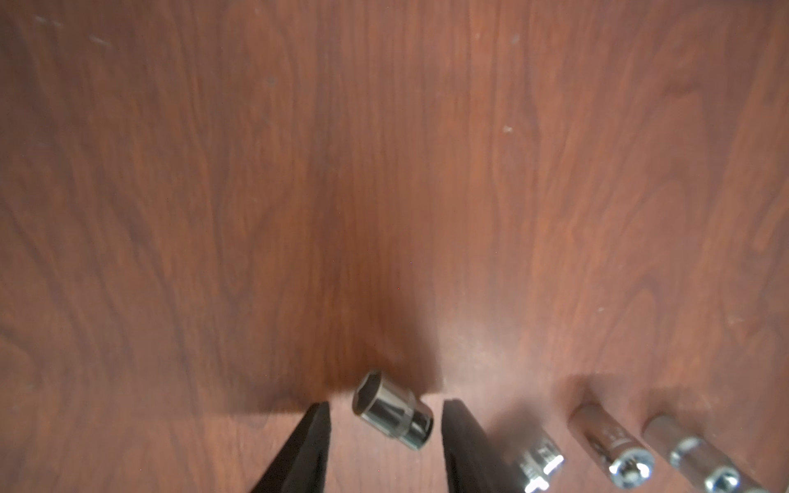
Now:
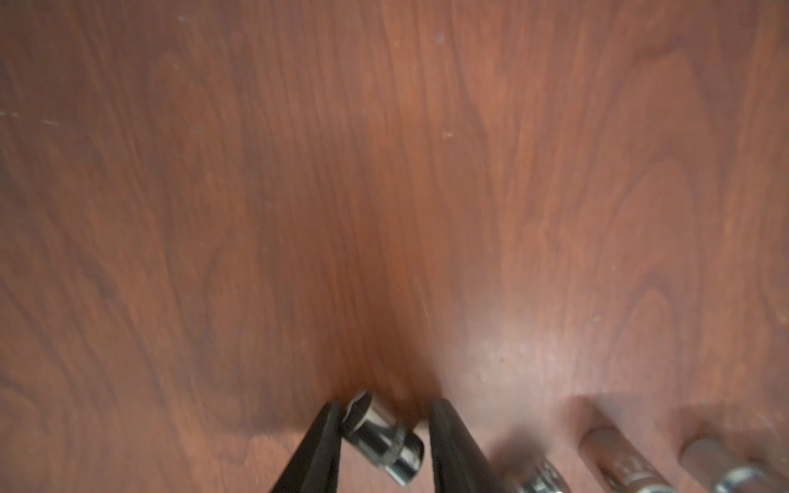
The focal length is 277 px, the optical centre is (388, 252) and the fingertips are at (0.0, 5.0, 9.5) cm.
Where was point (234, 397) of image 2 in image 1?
[264, 359]
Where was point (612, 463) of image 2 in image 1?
[599, 431]
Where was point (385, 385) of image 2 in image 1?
[415, 355]
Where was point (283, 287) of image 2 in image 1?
[333, 253]
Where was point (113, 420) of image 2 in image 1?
[124, 377]
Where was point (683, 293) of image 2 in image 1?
[667, 294]
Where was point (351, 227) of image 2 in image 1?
[408, 202]
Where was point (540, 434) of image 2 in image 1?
[539, 408]
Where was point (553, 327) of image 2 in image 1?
[565, 314]
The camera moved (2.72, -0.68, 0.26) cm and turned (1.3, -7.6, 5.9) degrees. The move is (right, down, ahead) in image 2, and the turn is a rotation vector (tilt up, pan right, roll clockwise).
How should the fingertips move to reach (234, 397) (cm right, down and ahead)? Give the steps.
Same point in image 1: (264, 359)
Lens distortion: small
With the camera's turn undone = (264, 359) rotated by (-1.3, 7.6, -5.9) degrees = (316, 371)
Disparity in x = 316 - 234 = 82 px
Pixels from centre = 316 - 388 = -72 px
Depth = (focal length · move right - pixels from centre · move ahead) / disparity = (277 · 2.72 - (-72) · 0.26) / 82 = (753.44 - (-18.72)) / 82 = 772.16 / 82 = 9.4 cm
Right of the camera ≈ -5.3 cm
Down from the camera ≈ 4.6 cm
Offset = (right, down, depth) - fingertips = (-5.3, 4.6, 9.4) - (0.0, 5.0, 9.5) = (-5.3, -0.4, -0.1) cm
If I closed now, would that point be between the fingertips? no
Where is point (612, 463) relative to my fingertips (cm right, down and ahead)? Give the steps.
Same point in image 1: (599, 431)
Lens distortion: small
With the camera's turn undone = (599, 431) rotated by (-1.3, 7.6, -5.9) degrees = (689, 436)
Disparity in x = 689 - 612 = 77 px
Pixels from centre = 689 - 388 = 301 px
Depth = (focal length · move right - pixels from centre · move ahead) / disparity = (277 · 2.72 - 301 · 0.26) / 77 = (753.44 - 78.26) / 77 = 675.18 / 77 = 8.8 cm
Right of the camera ≈ 7.1 cm
Down from the camera ≈ 6.3 cm
Offset = (right, down, depth) - fingertips = (7.1, 6.3, 8.8) - (0.0, 5.0, 9.5) = (7.1, 1.3, -0.7) cm
If I closed now, would that point be between the fingertips? no
